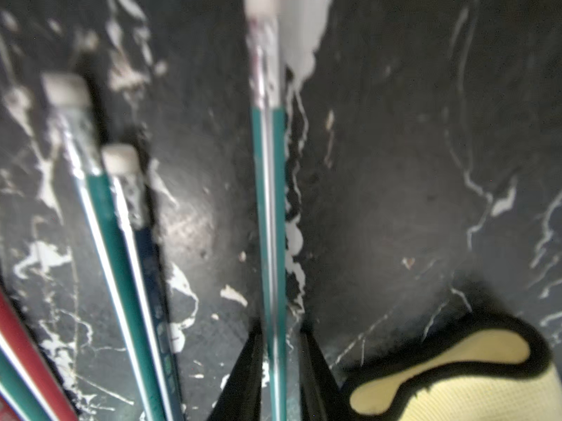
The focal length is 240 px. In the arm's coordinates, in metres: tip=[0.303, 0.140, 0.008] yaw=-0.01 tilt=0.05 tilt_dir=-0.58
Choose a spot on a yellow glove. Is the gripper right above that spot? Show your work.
Yellow glove: at (466, 382)
Spot straight below the gripper: (283, 348)
Error right in the picture ~ 0.064 m
Error up in the picture ~ 0.002 m
Picture right, in the arm's axes = (cos(yaw), sin(yaw)) = (cos(-0.01), sin(-0.01)) = (1.000, -0.010)
Picture up, in the arm's axes = (-sin(yaw), cos(yaw)) = (0.010, 1.000)
Move = error right * picture right + error up * picture up = 0.064 * (1.000, -0.010) + 0.002 * (0.010, 1.000) = (0.064, 0.001) m
Goal = tip + move = (0.303, 0.140) + (0.064, 0.001) = (0.367, 0.141) m
Length of the move = sqrt(0.064**2 + 0.001**2) = 0.064 m
Lined up (within 0.02 m)? 0.064 >= 0.02, so no
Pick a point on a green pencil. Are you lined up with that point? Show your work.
Green pencil: at (270, 200)
Spot straight below the gripper: (283, 348)
Error right in the picture ~ -0.004 m
Error up in the picture ~ 0.064 m
Picture right, in the arm's axes = (cos(yaw), sin(yaw)) = (cos(-0.01), sin(-0.01)) = (1.000, -0.010)
Picture up, in the arm's axes = (-sin(yaw), cos(yaw)) = (0.010, 1.000)
Move = error right * picture right + error up * picture up = -0.004 * (1.000, -0.010) + 0.064 * (0.010, 1.000) = (-0.003, 0.064) m
Goal = tip + move = (0.303, 0.140) + (-0.003, 0.064) = (0.300, 0.204) m
Length of the move = sqrt((-0.003)**2 + 0.064**2) = 0.064 m
Lined up (within 0.02 m)? 0.064 >= 0.02, so no
